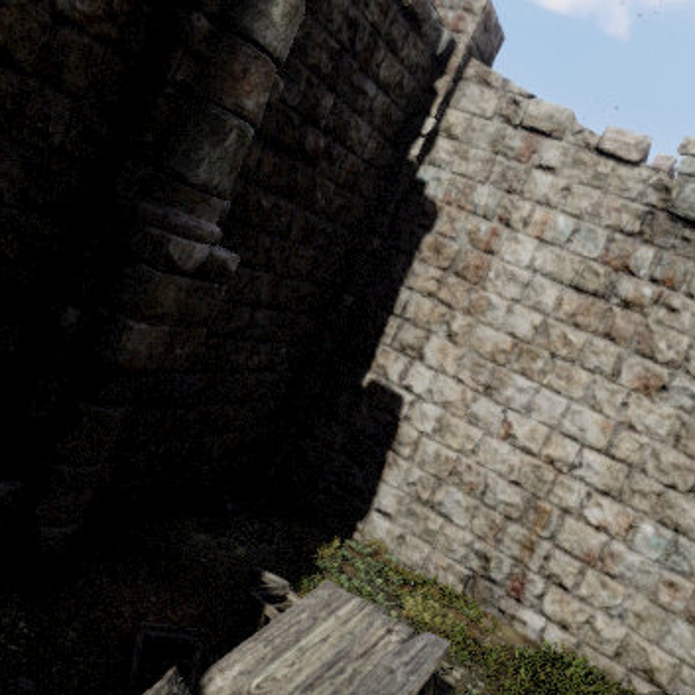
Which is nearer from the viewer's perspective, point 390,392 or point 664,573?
point 664,573

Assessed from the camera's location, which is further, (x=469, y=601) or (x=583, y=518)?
(x=469, y=601)

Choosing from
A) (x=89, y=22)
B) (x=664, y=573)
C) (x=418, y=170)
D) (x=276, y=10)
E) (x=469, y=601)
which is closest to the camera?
(x=89, y=22)

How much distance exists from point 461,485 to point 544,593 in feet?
5.92

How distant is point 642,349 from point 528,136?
11.5 feet

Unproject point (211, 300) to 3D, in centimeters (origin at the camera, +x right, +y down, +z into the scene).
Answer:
(-129, -46, 606)

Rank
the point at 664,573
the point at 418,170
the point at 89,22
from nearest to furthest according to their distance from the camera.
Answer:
1. the point at 89,22
2. the point at 664,573
3. the point at 418,170

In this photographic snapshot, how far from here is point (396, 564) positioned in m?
9.06

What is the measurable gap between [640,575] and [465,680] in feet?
9.37

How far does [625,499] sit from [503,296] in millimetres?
3219

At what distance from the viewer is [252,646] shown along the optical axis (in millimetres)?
5427

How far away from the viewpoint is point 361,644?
5371mm

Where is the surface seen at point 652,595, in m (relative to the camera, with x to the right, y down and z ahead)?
(3.98, 3.22, 8.17)

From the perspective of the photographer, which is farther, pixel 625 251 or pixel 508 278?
pixel 508 278

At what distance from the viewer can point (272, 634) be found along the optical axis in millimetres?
5566

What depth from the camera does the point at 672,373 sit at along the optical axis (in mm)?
8220

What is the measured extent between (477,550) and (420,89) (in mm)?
6879

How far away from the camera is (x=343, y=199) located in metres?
8.94

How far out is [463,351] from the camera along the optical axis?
9.35m

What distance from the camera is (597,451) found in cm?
852

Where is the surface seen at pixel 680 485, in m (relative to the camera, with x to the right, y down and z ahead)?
(4.33, 1.78, 8.12)

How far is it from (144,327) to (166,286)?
40cm

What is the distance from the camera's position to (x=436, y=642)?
5.32 m
